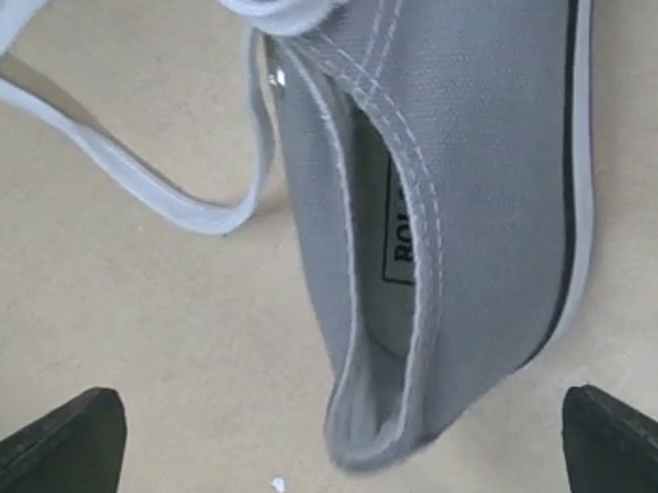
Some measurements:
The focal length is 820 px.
line length point 240,471 to point 234,88 (cm)	12.7
greater camera distance (point 232,81, point 283,19)	point 232,81
depth at point 443,316 (cm)	15.6
camera depth of point 234,88 (cm)	23.8
viewer distance to point 156,133 (cm)	25.3
distance from camera to point 180,217 (cm)	25.6
point 240,471 distance from viewpoint (cm)	27.4
point 156,133 / point 283,19 distance (cm)	11.3
